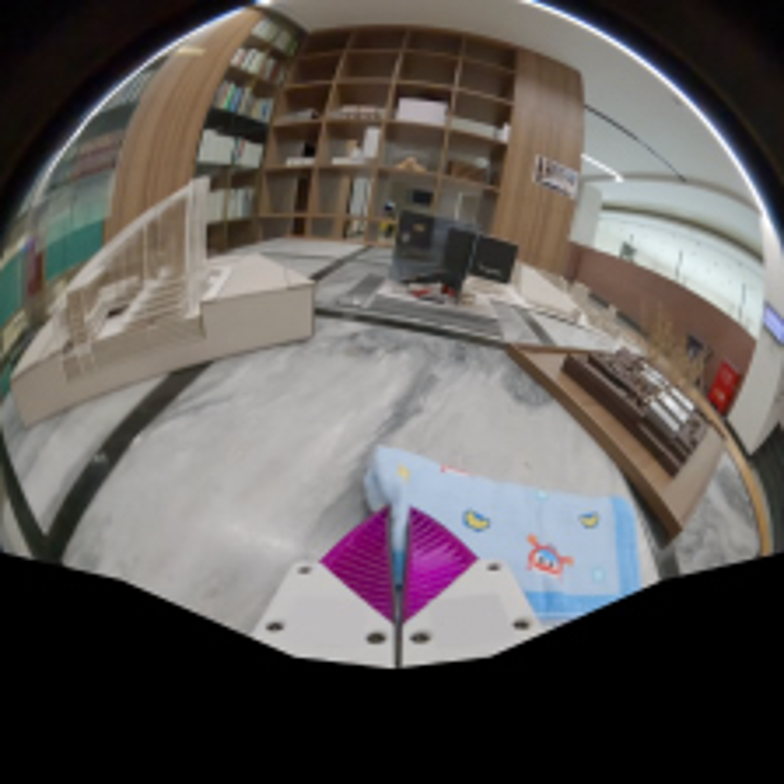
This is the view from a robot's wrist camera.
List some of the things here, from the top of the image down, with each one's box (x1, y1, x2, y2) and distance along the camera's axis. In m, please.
white box: [364, 126, 382, 158]; 1.937 m
black monitor: [392, 210, 480, 290]; 0.738 m
black monitor: [469, 234, 518, 284]; 0.597 m

